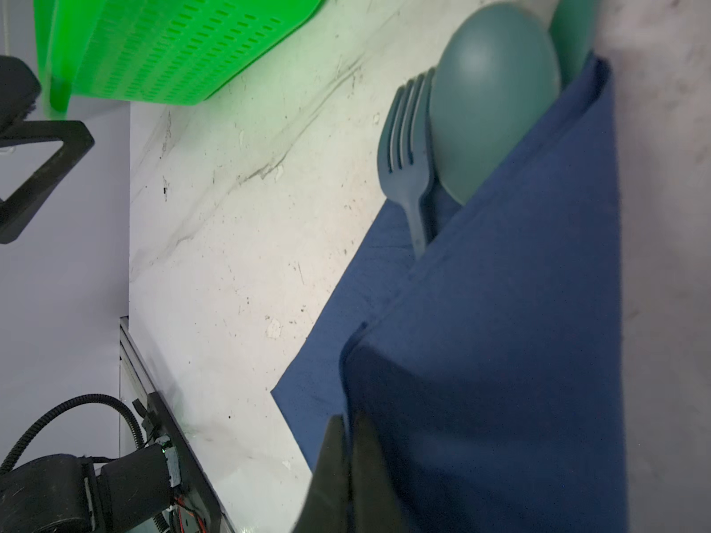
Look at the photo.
From the camera's viewpoint, the farther of the spot at (589, 34) and the spot at (252, 171) is the spot at (252, 171).
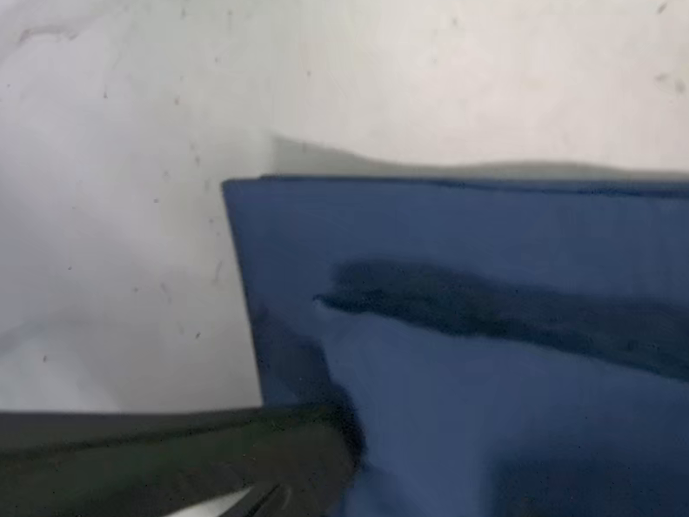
From the camera's viewpoint, the farther of the spot at (629, 129) and the spot at (482, 442) is the spot at (482, 442).
